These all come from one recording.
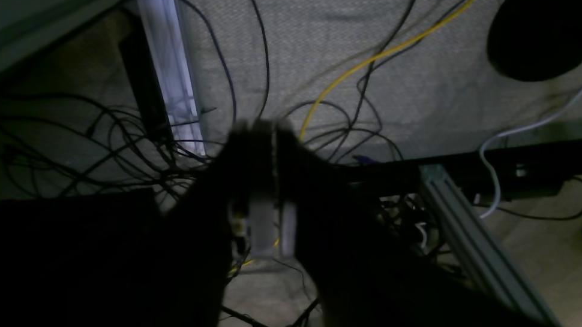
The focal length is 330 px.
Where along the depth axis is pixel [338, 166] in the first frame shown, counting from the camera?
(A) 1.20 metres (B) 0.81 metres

B

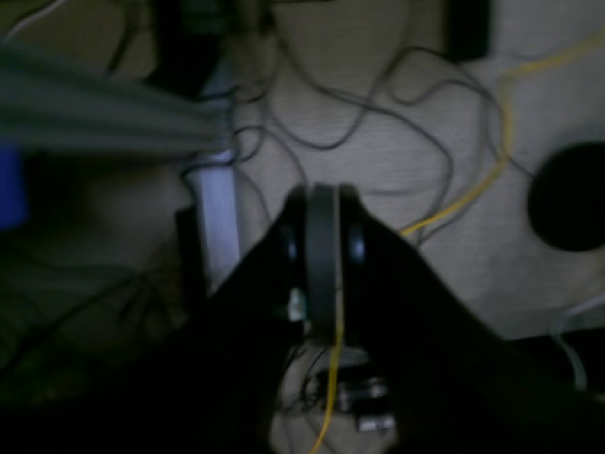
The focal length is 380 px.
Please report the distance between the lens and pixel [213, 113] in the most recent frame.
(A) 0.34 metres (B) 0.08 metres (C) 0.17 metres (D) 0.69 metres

D

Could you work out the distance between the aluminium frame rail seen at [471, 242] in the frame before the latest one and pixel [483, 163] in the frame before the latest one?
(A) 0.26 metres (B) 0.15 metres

A

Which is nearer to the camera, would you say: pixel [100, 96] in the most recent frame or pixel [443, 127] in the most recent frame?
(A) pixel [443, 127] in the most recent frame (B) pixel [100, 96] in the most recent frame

B

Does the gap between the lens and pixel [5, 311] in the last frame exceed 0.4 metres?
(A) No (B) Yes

B

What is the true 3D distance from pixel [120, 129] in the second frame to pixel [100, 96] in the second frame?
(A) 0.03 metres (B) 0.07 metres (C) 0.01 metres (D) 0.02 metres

A

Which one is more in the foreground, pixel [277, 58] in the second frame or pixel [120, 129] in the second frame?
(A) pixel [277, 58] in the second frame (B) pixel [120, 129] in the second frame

B

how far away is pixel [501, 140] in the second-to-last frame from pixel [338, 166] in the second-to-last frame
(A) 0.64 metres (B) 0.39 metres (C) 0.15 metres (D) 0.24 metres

B

